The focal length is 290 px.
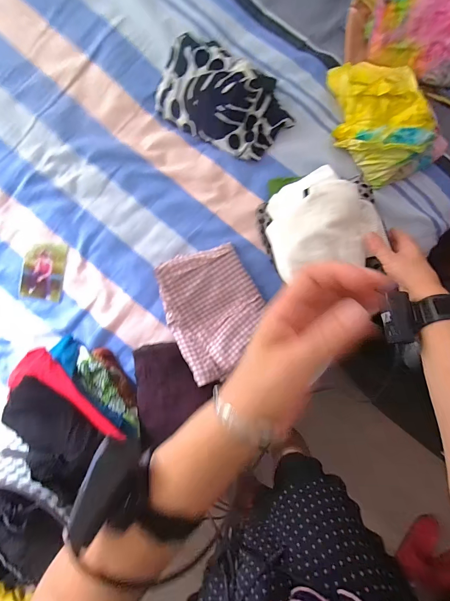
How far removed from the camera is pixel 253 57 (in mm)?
596

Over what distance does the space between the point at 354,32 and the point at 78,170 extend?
617mm

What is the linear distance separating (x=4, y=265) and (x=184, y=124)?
483 millimetres

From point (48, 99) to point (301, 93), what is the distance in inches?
20.89

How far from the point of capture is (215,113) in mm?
556

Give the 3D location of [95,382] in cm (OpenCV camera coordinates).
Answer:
(-24.5, 15.5, 55.9)

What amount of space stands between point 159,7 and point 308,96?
0.356 metres

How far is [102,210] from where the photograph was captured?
622 mm

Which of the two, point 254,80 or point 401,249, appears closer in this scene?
point 401,249

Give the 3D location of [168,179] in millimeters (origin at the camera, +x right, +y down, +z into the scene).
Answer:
(-117, -252, 614)

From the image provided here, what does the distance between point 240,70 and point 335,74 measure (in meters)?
0.181

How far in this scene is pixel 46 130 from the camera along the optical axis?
2.062 ft

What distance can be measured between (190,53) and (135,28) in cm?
16.2

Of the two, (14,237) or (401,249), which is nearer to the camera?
(401,249)

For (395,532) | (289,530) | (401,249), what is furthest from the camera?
(395,532)

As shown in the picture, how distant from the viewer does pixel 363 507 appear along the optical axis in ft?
2.851

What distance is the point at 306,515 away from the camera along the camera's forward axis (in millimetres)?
521

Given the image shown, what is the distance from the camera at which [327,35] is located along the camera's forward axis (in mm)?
585

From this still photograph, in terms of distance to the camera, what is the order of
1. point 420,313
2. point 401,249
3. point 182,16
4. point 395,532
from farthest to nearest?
point 395,532
point 182,16
point 401,249
point 420,313

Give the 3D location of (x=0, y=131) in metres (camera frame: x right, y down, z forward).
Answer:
(-0.484, -0.363, 0.634)

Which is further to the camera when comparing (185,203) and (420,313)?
(185,203)

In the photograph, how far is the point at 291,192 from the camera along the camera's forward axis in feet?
1.681

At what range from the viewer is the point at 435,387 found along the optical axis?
0.358 m
